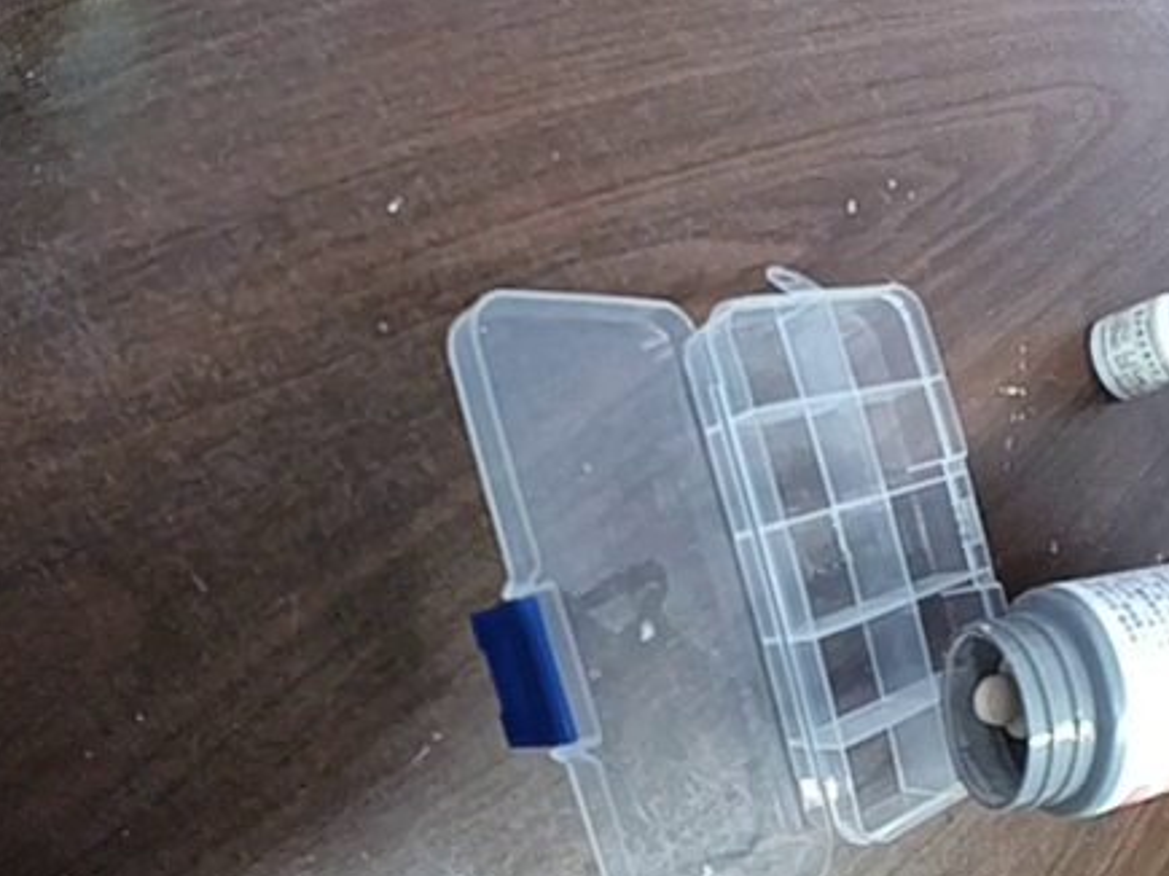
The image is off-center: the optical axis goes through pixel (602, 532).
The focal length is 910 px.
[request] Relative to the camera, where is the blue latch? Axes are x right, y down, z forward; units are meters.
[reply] (-0.015, 0.016, 0.145)
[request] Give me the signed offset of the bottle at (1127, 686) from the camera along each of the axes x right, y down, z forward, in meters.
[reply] (0.103, 0.030, 0.157)
